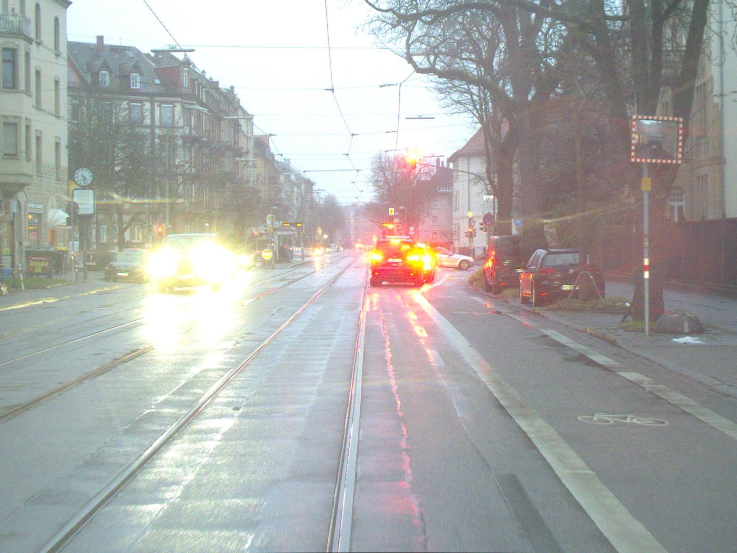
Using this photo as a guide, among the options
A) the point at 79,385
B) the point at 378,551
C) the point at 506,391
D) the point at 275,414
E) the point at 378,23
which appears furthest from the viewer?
the point at 378,23

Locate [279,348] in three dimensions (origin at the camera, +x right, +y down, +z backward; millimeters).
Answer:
(-1271, 1013, -22519)

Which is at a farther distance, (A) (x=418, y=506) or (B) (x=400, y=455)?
(B) (x=400, y=455)

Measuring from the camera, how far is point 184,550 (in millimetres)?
7902

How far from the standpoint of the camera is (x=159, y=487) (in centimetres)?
994

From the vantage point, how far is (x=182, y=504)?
30.8 ft

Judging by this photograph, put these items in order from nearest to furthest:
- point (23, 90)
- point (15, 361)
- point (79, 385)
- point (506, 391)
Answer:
point (506, 391) < point (79, 385) < point (15, 361) < point (23, 90)

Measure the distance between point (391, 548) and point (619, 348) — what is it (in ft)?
51.2

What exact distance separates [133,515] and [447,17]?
3744 cm

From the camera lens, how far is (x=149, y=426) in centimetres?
1327

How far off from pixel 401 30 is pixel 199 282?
10.5 m

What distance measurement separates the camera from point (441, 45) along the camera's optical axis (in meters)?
58.4

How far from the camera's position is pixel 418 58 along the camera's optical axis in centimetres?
4898

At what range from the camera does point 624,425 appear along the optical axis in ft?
44.3

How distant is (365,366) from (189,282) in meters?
33.1

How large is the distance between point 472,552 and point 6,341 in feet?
60.1

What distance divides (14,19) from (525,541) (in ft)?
224

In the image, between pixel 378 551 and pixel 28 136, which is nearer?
pixel 378 551

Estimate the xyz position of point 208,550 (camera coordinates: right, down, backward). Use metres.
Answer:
(-0.80, 1.36, -7.92)

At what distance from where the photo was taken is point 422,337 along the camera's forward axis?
2487 centimetres

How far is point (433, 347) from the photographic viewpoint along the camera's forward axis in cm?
2273

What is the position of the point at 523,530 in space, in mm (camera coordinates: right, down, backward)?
(840, 1371, -8584)

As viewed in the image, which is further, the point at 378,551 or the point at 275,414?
the point at 275,414
